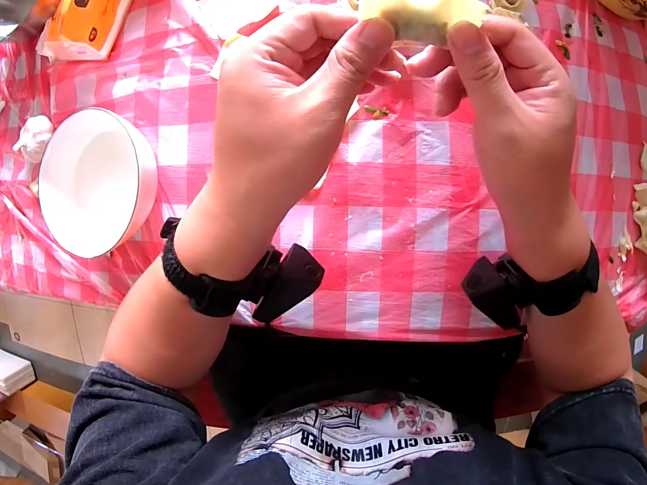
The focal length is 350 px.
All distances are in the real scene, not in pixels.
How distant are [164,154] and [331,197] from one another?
162 mm

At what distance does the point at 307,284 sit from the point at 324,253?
6.9 centimetres

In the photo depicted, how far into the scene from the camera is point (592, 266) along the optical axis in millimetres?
198

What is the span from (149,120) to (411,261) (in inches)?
10.92

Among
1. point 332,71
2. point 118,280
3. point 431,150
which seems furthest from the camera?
point 118,280

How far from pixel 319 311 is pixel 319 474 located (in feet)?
0.482

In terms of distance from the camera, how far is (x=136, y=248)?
0.314m

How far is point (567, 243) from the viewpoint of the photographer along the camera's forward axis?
18.2 cm

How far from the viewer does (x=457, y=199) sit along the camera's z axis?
28.4 cm

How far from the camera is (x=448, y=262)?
29.7cm

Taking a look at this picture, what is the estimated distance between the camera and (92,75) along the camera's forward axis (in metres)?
0.280

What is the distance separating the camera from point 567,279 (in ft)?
0.661

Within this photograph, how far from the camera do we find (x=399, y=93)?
0.272 metres

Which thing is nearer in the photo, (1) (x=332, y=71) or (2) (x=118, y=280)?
(1) (x=332, y=71)

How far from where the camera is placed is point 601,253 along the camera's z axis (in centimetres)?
28.6

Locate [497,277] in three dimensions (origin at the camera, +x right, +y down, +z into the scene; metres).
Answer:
(0.124, 0.025, 0.226)

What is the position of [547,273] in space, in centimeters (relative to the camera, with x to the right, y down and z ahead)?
(15.3, 2.1, 20.2)

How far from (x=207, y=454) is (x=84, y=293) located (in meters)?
0.228

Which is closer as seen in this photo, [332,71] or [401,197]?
[332,71]

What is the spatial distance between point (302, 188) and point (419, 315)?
19.0 cm

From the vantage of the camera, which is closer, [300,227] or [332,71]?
[332,71]

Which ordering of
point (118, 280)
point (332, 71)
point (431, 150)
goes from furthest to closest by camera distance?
point (118, 280) > point (431, 150) > point (332, 71)

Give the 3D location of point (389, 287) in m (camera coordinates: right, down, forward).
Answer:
(0.059, 0.040, 0.306)
